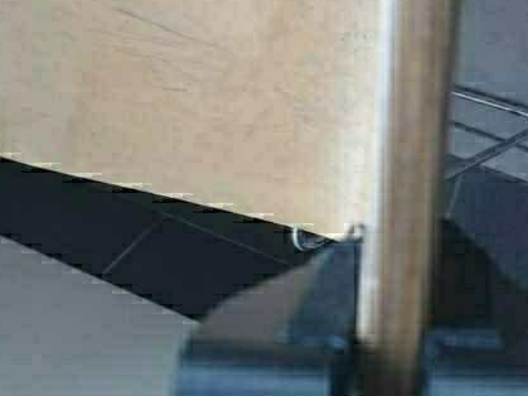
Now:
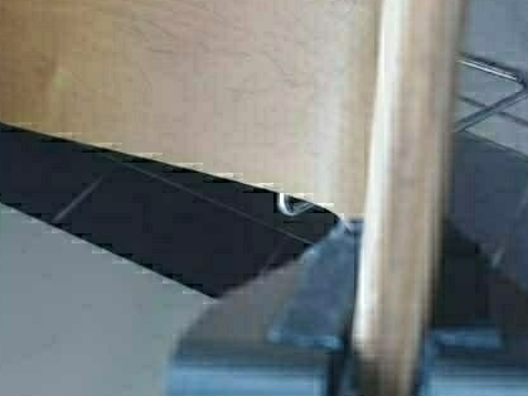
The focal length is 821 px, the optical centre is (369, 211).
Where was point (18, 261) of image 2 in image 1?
out of view
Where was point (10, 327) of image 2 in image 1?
out of view
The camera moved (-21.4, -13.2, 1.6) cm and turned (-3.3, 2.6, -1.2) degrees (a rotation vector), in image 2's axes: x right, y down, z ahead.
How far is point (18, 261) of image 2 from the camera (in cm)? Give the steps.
Match in image 1: out of view, so can't triangulate
Depth by eye ≈ 100.4 cm
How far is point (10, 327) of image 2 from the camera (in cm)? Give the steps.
Match in image 1: out of view, so can't triangulate
Depth by eye ≈ 93.1 cm
